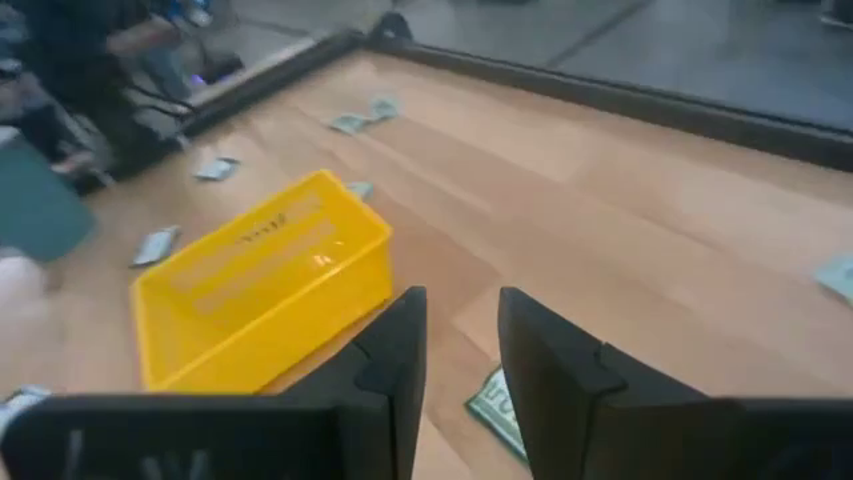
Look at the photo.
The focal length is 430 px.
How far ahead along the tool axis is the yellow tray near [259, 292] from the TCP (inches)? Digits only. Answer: 7.7
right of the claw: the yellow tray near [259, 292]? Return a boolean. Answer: false
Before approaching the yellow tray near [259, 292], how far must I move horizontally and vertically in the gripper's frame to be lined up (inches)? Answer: 5.4 to the left, 3.8 down
